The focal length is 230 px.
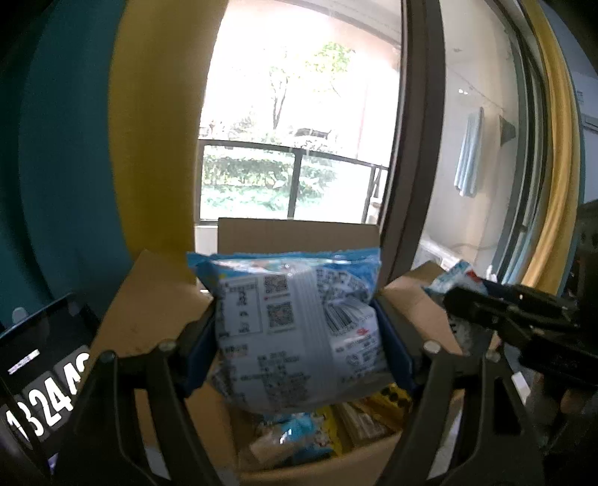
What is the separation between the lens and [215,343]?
0.09 m

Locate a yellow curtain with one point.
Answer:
[161,131]

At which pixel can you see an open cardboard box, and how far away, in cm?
(157, 310), 17.0 cm

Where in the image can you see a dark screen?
(40, 374)

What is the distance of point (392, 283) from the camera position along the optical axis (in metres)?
0.36

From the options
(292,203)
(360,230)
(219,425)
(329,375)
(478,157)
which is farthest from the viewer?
(292,203)

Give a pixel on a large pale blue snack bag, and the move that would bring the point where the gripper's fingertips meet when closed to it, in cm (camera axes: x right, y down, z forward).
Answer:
[295,329], offset (0.0, -0.1, -5.0)

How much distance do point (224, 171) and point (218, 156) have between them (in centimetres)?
10.9

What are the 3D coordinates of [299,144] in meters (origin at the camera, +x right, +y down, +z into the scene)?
(0.016, -0.717, 1.600)

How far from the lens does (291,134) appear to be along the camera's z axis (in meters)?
1.56

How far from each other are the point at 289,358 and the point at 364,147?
2.06m

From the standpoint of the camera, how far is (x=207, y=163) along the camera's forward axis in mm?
1341

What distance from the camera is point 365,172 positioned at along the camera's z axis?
191.1 cm

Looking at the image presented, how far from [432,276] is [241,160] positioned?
1.40m

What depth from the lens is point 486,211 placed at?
1.25 m

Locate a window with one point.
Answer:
[299,131]

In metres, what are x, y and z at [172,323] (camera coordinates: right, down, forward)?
(-0.115, 0.077, 0.178)

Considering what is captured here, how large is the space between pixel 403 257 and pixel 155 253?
369 mm

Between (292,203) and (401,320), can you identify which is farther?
(292,203)

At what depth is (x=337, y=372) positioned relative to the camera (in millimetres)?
77

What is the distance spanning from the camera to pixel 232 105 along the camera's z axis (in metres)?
1.27

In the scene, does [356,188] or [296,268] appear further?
[356,188]
